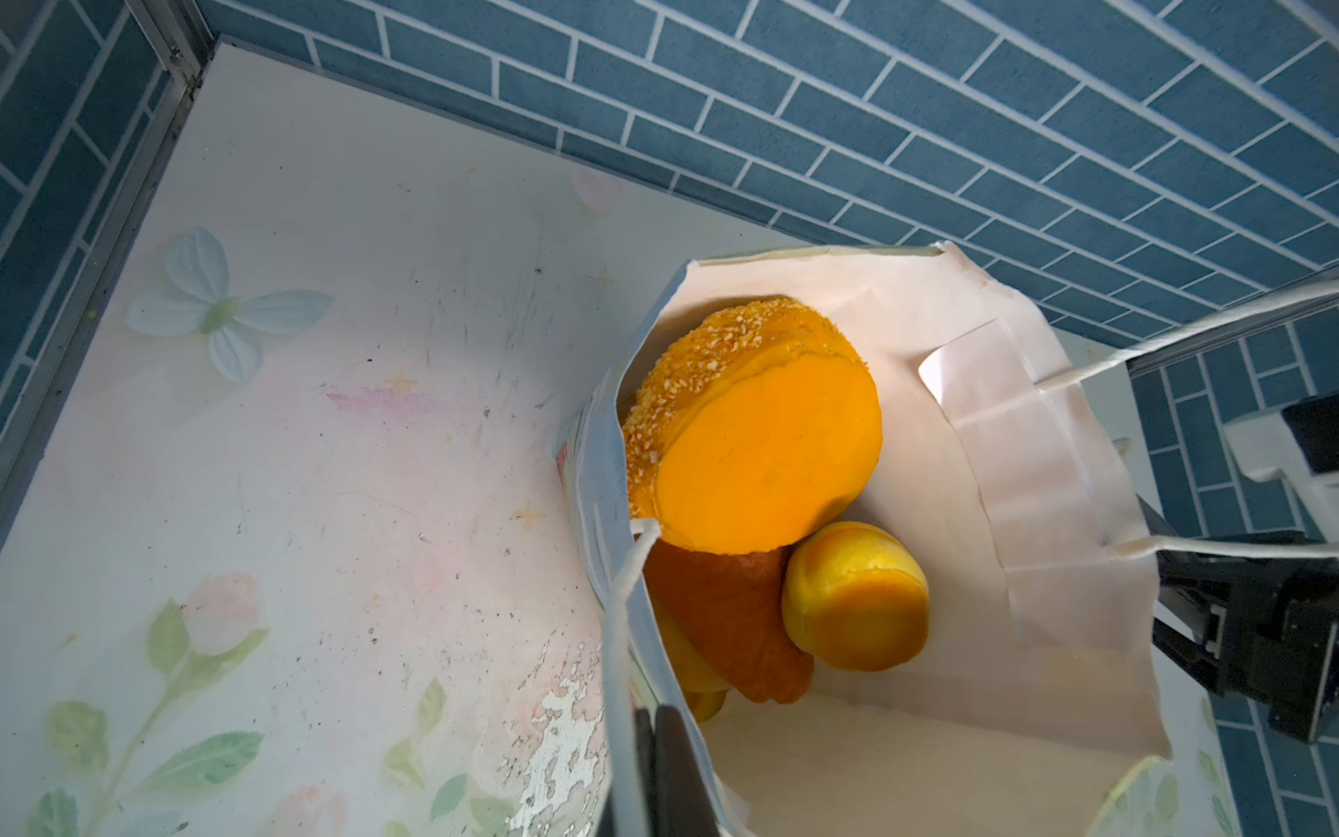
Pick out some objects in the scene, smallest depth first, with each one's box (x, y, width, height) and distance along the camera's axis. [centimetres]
yellow bread bun: [623, 298, 259, 257], 16.2 cm
yellow bread bun: [782, 522, 147, 150], 19.2 cm

